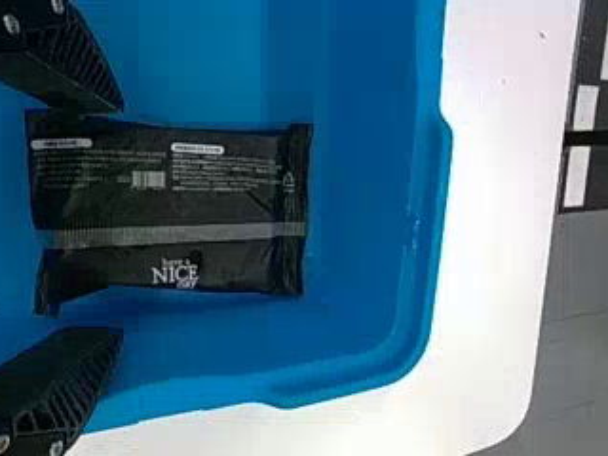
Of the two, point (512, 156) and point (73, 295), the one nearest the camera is point (73, 295).
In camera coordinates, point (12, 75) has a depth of 125 mm.
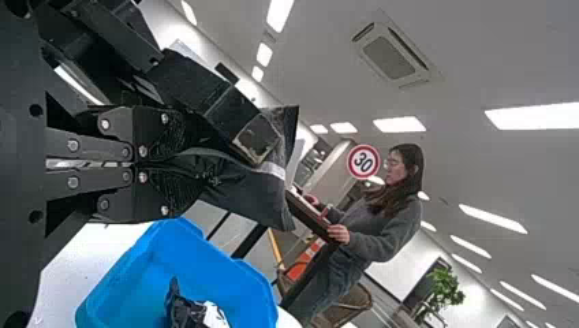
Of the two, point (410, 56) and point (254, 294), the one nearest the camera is point (254, 294).
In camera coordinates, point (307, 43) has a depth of 3989 mm.
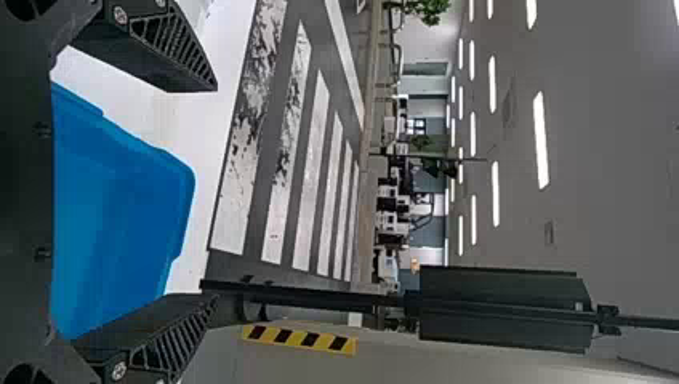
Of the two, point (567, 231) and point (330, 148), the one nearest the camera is point (567, 231).
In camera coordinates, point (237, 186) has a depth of 2264 mm.
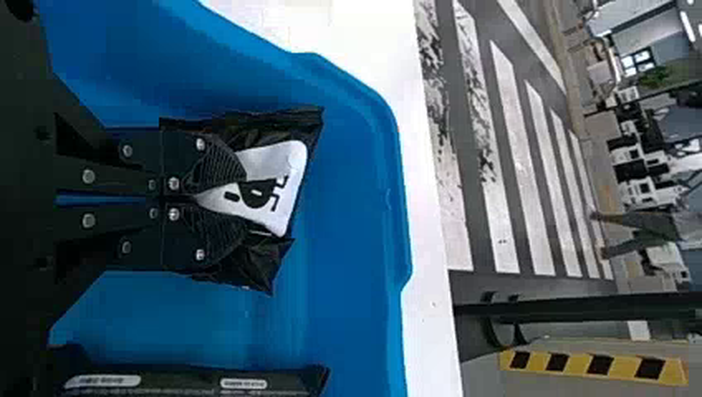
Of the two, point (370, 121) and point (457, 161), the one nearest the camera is point (370, 121).
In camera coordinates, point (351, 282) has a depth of 222 mm.
